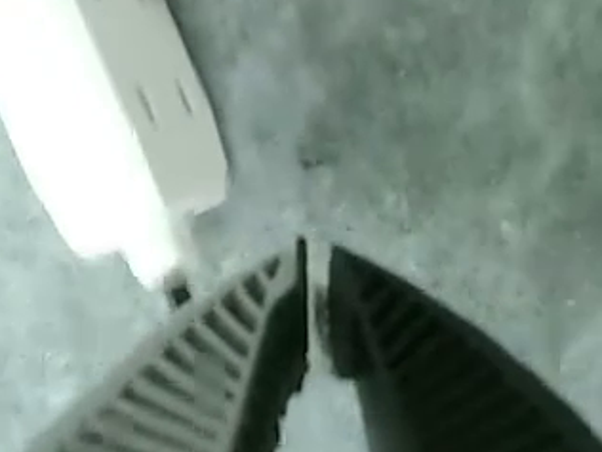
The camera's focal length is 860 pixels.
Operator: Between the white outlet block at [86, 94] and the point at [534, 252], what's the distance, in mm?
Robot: About 77 millimeters, straight-line.
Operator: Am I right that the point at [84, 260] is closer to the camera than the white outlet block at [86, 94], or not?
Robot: Nope.
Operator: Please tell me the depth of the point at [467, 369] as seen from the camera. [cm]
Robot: The depth is 10 centimeters.
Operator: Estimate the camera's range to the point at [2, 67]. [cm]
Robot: Depth: 15 centimeters.
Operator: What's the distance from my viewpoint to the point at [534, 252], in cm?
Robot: That's 14 centimeters.
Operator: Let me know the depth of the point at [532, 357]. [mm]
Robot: Approximately 140 millimeters.
